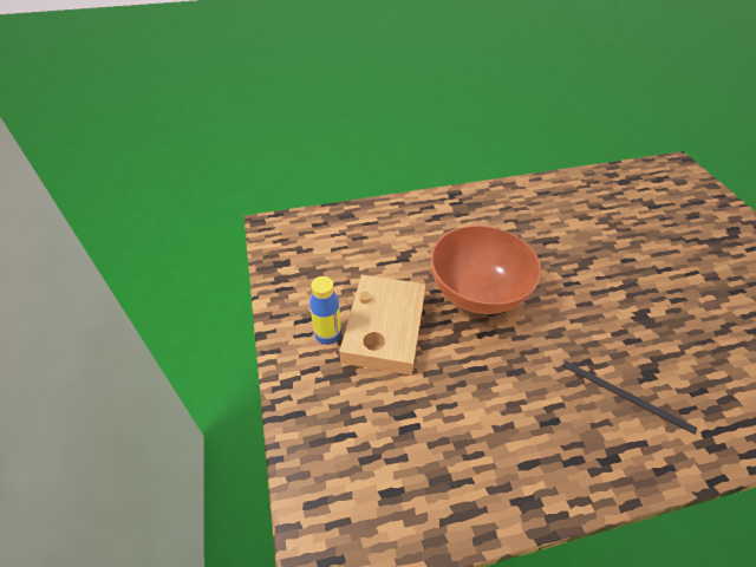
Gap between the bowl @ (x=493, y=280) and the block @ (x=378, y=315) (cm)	1.7
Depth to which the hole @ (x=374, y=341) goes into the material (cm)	3.0
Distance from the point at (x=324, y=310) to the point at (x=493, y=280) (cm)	31.6
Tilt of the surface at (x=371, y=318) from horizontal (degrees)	0
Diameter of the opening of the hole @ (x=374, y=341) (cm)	3.3
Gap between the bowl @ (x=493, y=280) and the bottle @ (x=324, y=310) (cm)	15.7
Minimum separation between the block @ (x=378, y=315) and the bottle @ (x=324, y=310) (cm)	1.1
